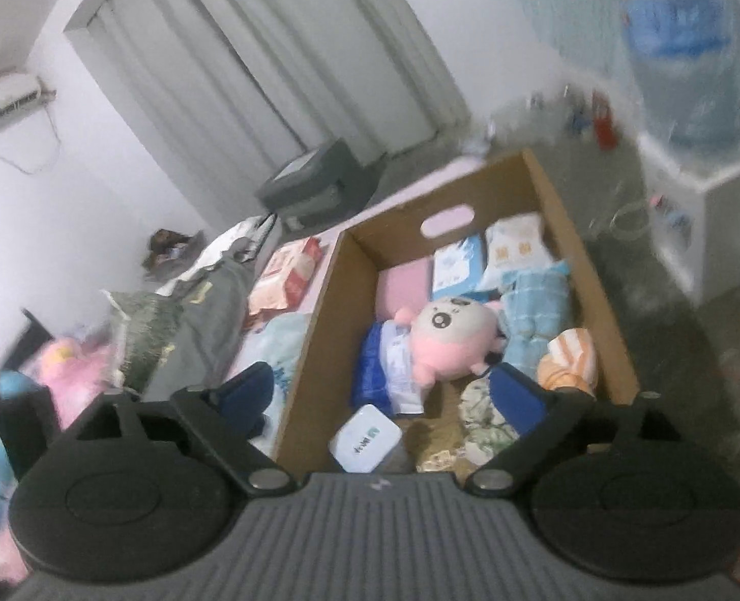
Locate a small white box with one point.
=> (365, 440)
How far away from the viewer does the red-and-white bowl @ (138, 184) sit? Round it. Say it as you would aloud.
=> Red-and-white bowl not visible.
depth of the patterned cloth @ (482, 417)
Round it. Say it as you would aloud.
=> Twenty-eight centimetres.
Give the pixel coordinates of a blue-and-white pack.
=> (380, 370)
